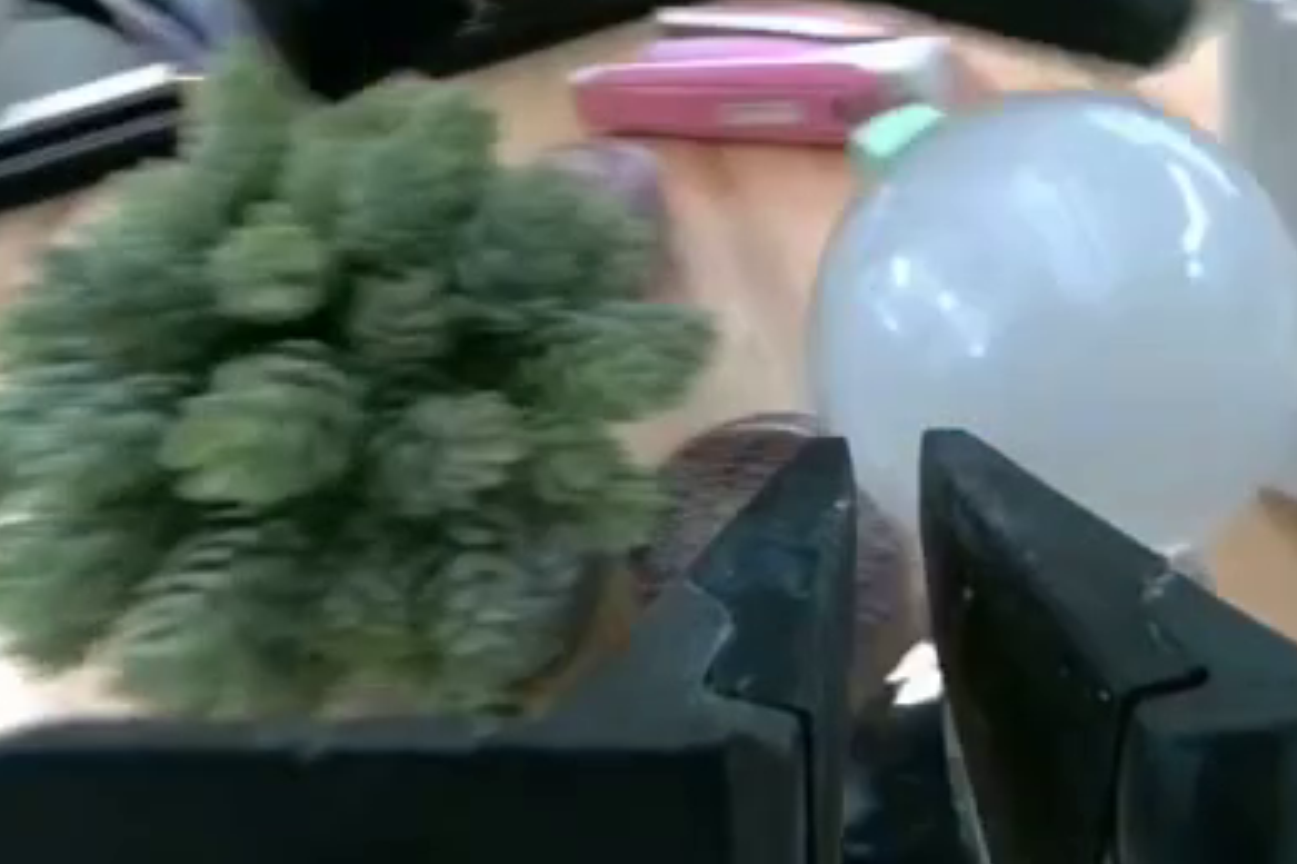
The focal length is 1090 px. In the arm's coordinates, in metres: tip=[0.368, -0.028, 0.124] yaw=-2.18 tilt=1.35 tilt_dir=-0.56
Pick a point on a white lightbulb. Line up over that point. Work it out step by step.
White lightbulb: at (1061, 318)
Spot straight below the gripper: below the image
Gap right in the image ≈ 0.021 m
Gap up in the image ≈ 0.019 m
Image right, in the arm's axes = (cos(yaw), sin(yaw)) = (cos(-2.18), sin(-2.18)) = (-0.572, -0.820)
Image up, in the arm's axes = (-sin(yaw), cos(yaw)) = (0.820, -0.572)
Move = gap right × image right + gap up × image up = 0.021 × (-0.572, -0.820) + 0.019 × (0.820, -0.572) = (0.004, -0.028) m
New position = tip + move = (0.368, -0.028) + (0.004, -0.028) = (0.372, -0.056) m
Distance to move = √(0.004² + (-0.028)²) = 0.028 m
Lined up already (within 0.02 m)? 0.028 ≥ 0.02, so no
